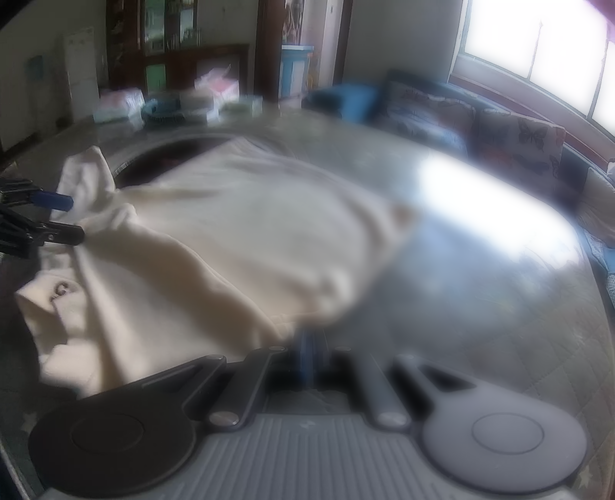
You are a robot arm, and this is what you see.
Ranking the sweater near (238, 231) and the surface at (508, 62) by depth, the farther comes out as the surface at (508, 62).
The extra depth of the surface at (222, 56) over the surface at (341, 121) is 144.3 cm.
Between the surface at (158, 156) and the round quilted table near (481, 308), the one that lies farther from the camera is the surface at (158, 156).
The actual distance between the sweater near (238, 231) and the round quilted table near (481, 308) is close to 22.9 cm.
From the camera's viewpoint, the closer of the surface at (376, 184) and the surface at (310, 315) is the surface at (310, 315).
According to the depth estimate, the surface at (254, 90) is 226.8 cm from the camera.
